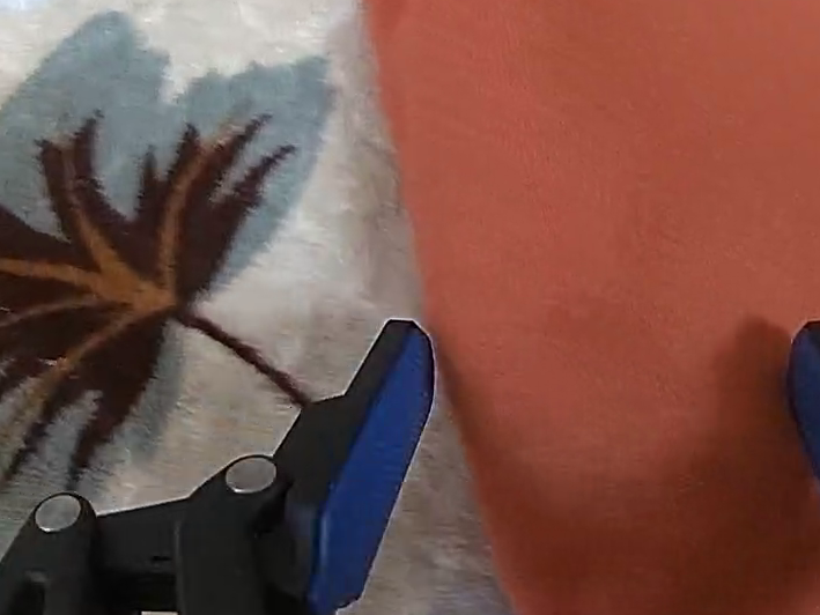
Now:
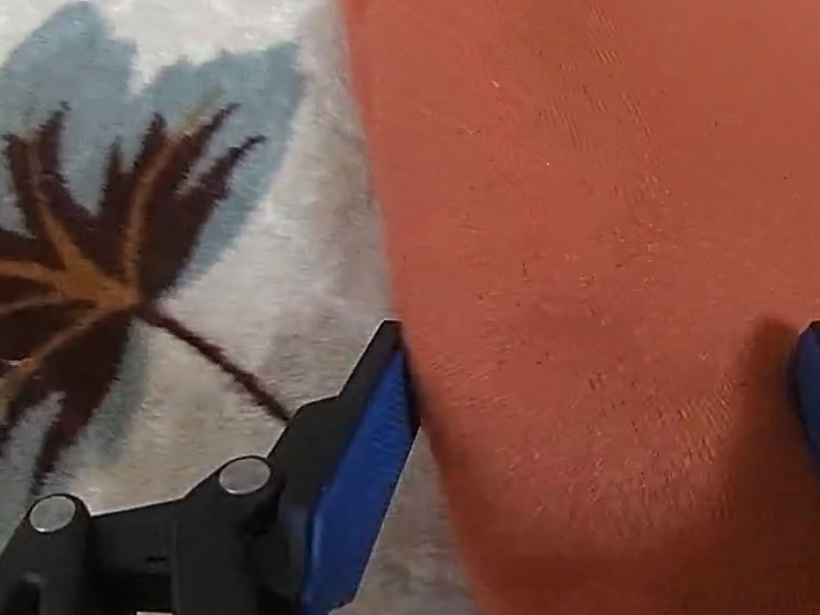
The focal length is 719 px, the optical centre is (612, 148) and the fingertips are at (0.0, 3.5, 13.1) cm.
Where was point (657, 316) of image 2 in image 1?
[660, 315]
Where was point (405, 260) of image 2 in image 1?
[432, 265]
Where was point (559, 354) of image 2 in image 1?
[573, 353]
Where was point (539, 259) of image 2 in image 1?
[554, 263]
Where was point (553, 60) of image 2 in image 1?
[575, 80]
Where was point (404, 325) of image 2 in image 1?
[425, 327]
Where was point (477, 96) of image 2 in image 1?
[497, 109]
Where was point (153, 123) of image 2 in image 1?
[186, 132]
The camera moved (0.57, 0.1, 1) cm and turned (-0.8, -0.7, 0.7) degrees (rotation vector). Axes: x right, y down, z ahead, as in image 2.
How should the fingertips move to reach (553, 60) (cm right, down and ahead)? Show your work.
In image 1: (575, 80)
Lens distortion: small
Corrected for the turn = (575, 80) rotated by (0.8, 0.7, -0.7) degrees = (583, 70)
Disparity in x = 583 − 553 = 30 px
Pixels from centre = 583 − 612 = -29 px
Depth = (focal length × move right − pixels from centre × move ahead) / disparity = (719 × 0.57 − (-29) × 1) / 30 = (409.83 − (-29)) / 30 = 438.83 / 30 = 14.6 cm
Right of the camera = (x − centre x) × depth / focal length = (553 − 612) × 14.6 / 719 = -1.2 cm
Down from the camera = (y − centre y) × depth / focal length = (60 − 148) × 14.6 / 719 = -1.8 cm
Offset = (right, down, depth) − fingertips = (-1.2, -1.8, 14.6) − (0.0, 3.5, 13.1) = (-1.2, -5.3, 1.5) cm
Between the fingers? no
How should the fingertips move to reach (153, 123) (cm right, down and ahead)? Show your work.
In image 1: (186, 132)
Lens distortion: too large to triangulate
Depth by eye ≈ 13.9 cm
Right of the camera ≈ -10.4 cm
Down from the camera ≈ -0.6 cm
Offset = (right, down, depth) − fingertips = (-10.4, -0.6, 13.9) − (0.0, 3.5, 13.1) = (-10.4, -4.1, 0.8) cm
Between the fingers? no
